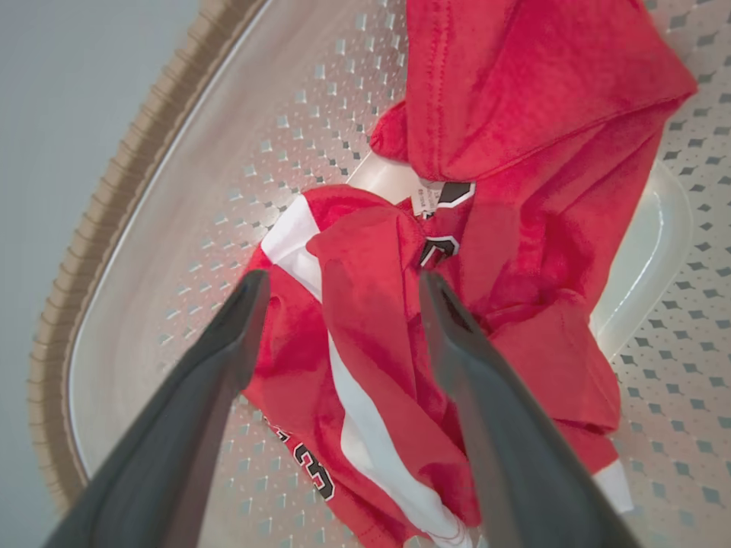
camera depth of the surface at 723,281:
19.3 cm
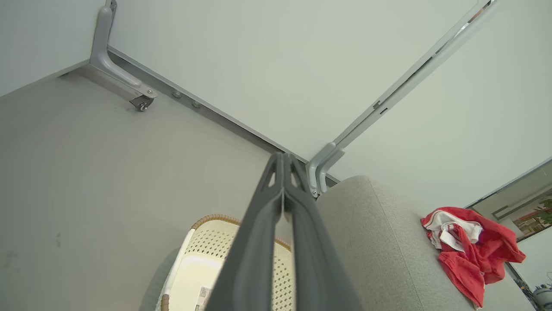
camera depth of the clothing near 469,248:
48.3 cm
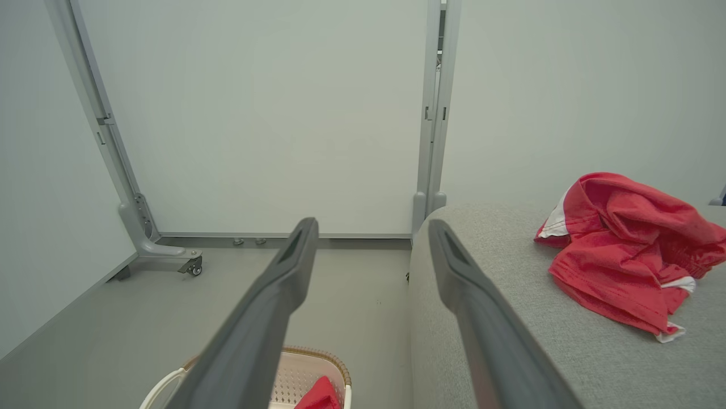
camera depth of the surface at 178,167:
89.7 cm
